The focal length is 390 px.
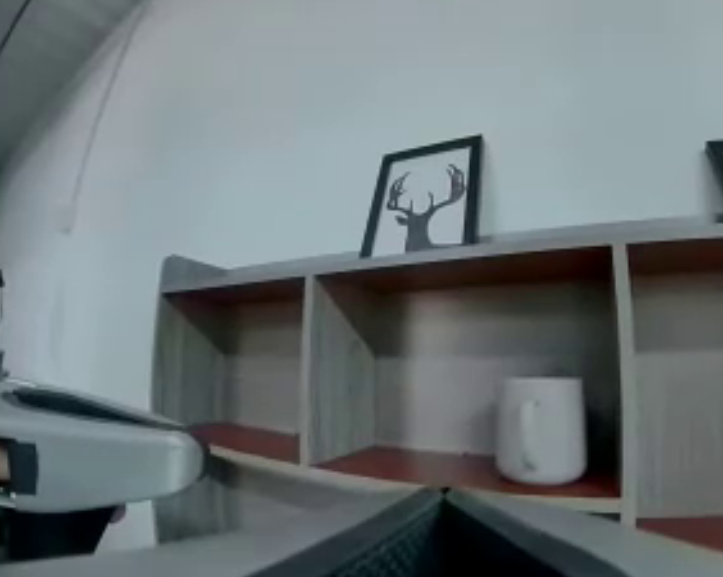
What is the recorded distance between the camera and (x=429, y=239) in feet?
1.482

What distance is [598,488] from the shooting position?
25.4 cm

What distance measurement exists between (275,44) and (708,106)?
2.779 ft

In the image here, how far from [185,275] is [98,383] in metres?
0.590

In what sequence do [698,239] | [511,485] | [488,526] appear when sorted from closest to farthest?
[488,526], [698,239], [511,485]

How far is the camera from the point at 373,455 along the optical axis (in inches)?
17.08

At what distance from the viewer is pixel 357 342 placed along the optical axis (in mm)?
485

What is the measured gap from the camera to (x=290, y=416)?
57.1 cm

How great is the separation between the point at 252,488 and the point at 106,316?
673 millimetres

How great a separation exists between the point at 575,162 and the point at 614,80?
0.445ft

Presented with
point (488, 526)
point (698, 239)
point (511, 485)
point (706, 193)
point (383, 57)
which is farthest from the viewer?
point (383, 57)

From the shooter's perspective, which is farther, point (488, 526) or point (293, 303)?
point (293, 303)

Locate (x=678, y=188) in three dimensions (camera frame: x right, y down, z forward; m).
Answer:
(0.349, -0.120, 0.338)

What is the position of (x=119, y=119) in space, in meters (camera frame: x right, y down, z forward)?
(-0.870, -0.584, 1.266)

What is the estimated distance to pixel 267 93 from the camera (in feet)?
2.544

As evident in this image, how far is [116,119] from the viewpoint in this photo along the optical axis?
1.288 meters

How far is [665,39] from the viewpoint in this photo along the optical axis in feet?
1.208

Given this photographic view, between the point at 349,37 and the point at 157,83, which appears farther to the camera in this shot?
the point at 157,83

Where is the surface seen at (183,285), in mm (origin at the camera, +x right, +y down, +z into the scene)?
(-256, -5, 557)

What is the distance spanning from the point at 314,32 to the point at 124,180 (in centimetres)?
71.1

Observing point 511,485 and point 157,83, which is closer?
point 511,485

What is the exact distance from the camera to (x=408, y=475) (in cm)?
35.0

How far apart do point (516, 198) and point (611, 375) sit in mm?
240
